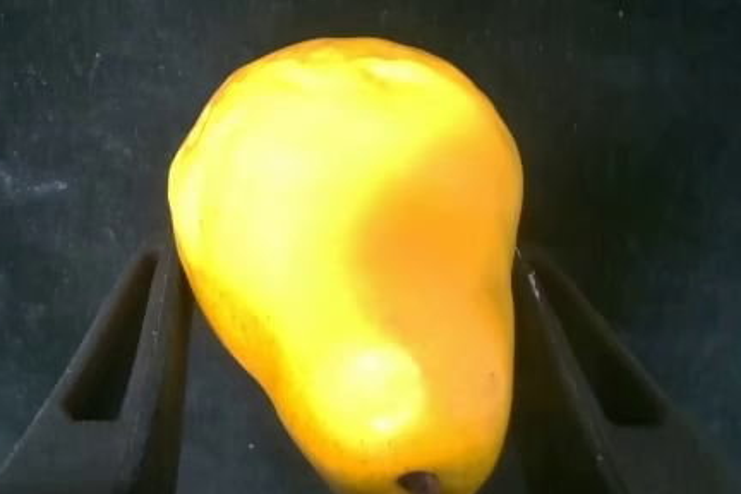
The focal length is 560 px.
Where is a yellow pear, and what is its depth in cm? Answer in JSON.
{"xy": [350, 268], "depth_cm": 8.3}
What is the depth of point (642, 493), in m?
0.077
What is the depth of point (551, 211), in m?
0.138
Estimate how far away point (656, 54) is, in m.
0.122
